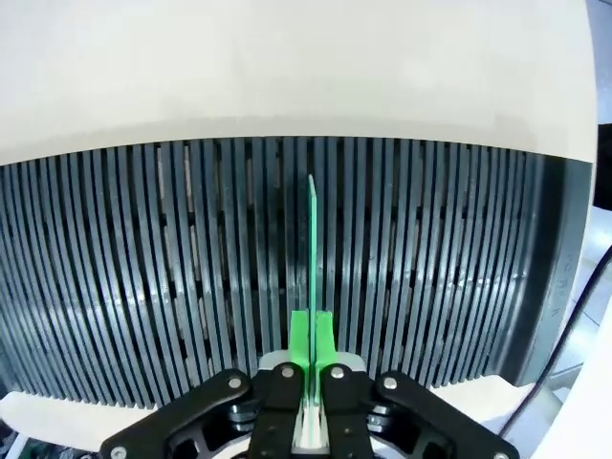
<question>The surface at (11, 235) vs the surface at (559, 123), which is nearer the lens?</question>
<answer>surface at (11, 235)</answer>
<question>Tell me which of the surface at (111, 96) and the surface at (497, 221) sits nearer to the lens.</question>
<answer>surface at (111, 96)</answer>
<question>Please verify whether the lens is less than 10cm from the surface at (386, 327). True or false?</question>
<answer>false</answer>
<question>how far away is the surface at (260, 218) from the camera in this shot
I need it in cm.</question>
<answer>17.9</answer>
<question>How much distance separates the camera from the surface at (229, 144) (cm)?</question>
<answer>16.6</answer>
